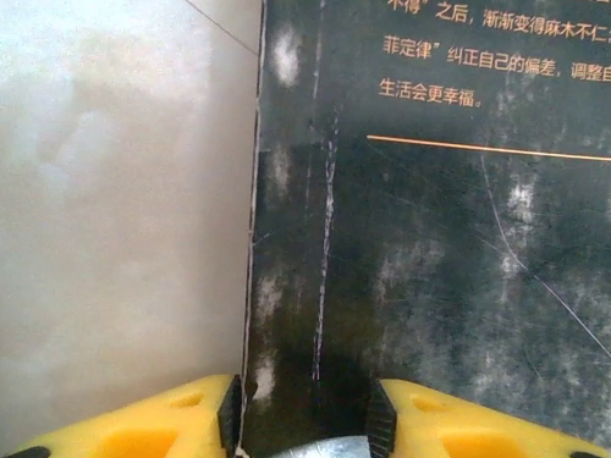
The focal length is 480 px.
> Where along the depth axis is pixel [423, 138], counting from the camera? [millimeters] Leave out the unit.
91
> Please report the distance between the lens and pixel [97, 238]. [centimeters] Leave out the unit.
8.2
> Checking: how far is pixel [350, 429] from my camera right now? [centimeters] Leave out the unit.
9.3
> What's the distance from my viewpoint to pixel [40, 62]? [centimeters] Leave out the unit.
7.5
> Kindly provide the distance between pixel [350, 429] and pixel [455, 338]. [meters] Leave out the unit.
0.027
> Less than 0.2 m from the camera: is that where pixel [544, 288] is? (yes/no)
yes
